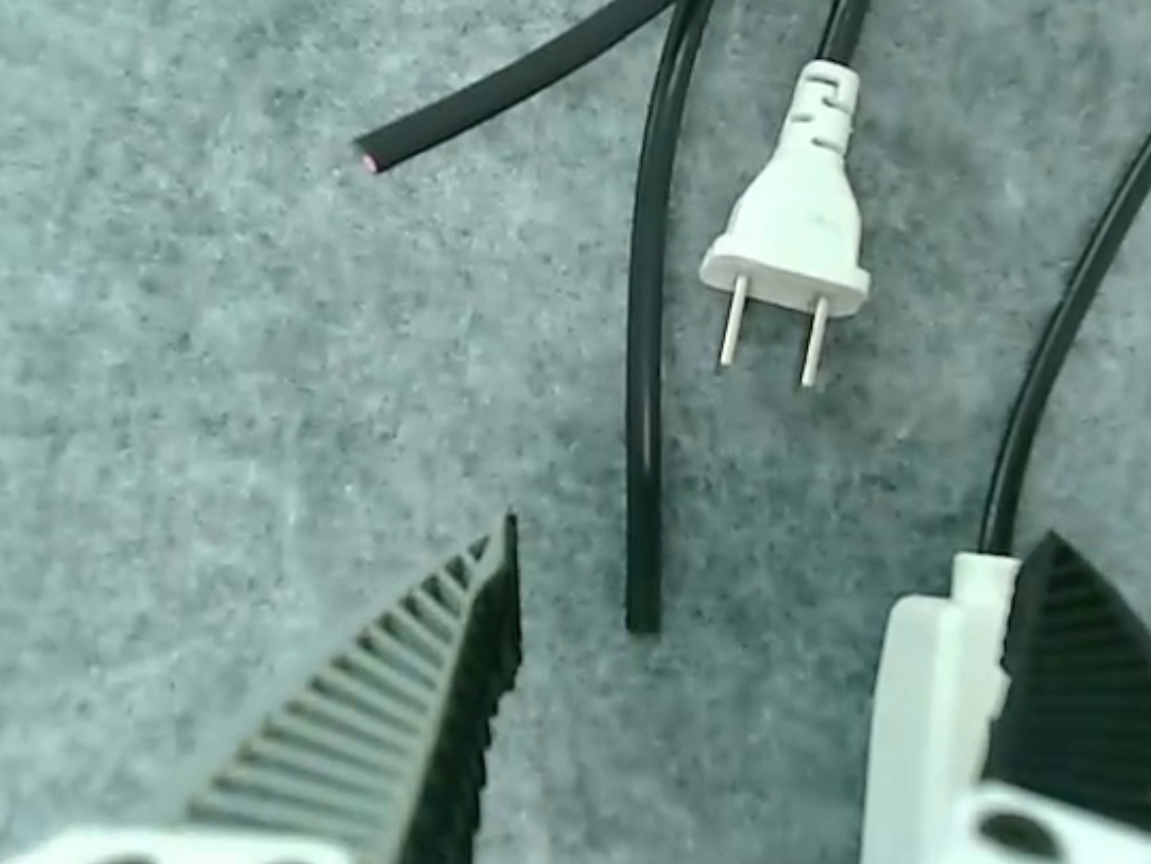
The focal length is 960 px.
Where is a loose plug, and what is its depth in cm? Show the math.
Position in the image: (792, 235)
Edges: (744, 193), (858, 254)
Size in pixels = √((858 − 744)² + (254 − 193)²) = 129 px
Actual size ≈ 1.8 cm
Distance = focal length × actual size ÷ size in pixels = 960 × 1.8 ÷ 129 = 13.4 cm
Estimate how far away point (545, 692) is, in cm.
14.6
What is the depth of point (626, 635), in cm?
14.7
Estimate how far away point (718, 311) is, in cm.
14.5
